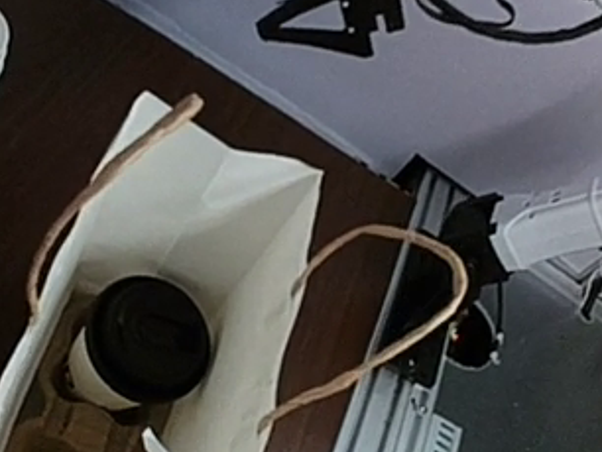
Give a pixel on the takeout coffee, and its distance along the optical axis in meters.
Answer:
(144,342), 0.422 meters

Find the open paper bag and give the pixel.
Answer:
(225, 232)

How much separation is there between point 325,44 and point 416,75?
355mm

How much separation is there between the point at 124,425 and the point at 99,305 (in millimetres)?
113

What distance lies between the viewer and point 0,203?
0.558m

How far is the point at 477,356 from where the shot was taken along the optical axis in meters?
0.714

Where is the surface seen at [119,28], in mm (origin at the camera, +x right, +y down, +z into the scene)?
(-219, -236, 752)

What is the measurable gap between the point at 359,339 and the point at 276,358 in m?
0.372

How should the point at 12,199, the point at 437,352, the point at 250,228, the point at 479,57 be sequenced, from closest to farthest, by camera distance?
the point at 250,228 → the point at 12,199 → the point at 437,352 → the point at 479,57

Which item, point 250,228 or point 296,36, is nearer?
point 250,228

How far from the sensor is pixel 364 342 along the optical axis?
66.1cm

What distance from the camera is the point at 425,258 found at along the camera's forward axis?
0.760 metres

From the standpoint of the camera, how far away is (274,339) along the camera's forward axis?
31.1cm

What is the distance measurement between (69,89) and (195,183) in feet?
1.226

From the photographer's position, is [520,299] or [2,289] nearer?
[2,289]

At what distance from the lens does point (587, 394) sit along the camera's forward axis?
0.767m

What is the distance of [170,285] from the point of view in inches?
17.63

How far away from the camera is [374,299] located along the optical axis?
2.298 feet

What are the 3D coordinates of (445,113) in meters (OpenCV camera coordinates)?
(0.180, -0.140, 0.801)
